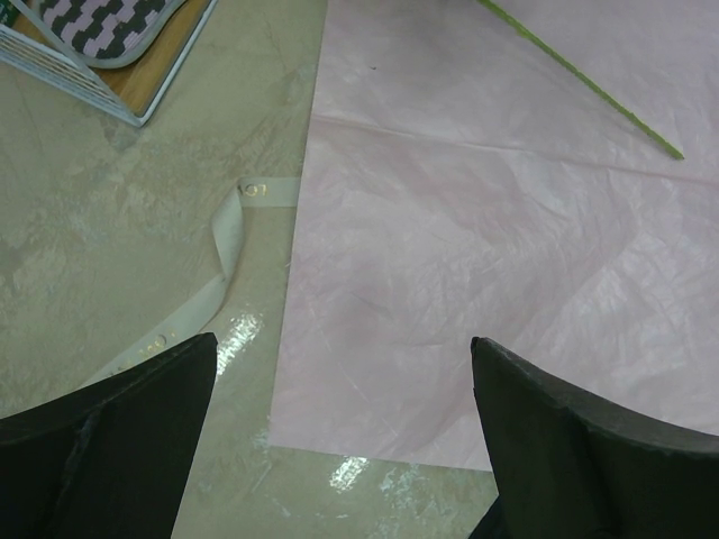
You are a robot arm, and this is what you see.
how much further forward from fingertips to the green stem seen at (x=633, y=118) About 277 millimeters
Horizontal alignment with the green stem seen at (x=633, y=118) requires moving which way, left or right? Right
